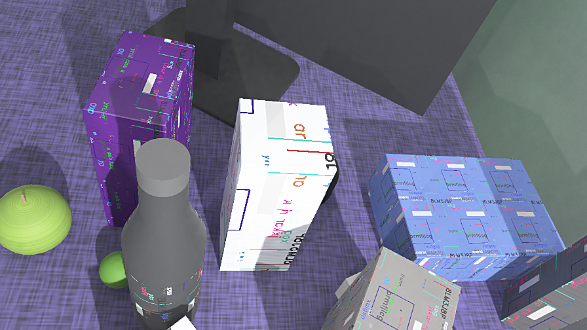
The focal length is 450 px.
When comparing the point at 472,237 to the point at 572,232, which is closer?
the point at 472,237

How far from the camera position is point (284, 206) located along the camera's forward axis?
0.370 meters

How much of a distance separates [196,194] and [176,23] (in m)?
0.297

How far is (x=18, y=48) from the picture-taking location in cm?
58.6

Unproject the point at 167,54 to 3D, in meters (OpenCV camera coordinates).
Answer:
(-0.108, -0.095, 0.383)

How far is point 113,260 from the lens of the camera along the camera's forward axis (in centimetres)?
41.1

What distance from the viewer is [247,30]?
0.711 meters

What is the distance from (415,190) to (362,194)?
0.083 meters

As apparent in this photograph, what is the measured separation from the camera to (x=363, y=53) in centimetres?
51.3

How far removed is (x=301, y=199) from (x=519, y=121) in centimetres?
68.8

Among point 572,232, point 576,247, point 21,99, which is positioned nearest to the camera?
point 576,247

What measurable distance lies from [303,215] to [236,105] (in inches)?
10.07

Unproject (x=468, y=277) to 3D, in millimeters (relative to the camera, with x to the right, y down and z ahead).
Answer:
(198, 127, 507)

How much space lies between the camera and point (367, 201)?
557 mm

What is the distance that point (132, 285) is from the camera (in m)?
0.340

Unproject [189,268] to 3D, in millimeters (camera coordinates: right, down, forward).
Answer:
(-74, 74, 317)

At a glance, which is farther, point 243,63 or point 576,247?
point 243,63

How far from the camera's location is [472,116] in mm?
1038

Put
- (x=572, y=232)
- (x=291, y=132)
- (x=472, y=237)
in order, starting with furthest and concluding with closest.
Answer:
(x=572, y=232) > (x=472, y=237) > (x=291, y=132)

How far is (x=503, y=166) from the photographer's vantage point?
1.801ft

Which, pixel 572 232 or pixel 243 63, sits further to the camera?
pixel 572 232

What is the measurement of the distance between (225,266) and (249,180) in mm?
154

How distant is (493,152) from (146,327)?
2.625 ft
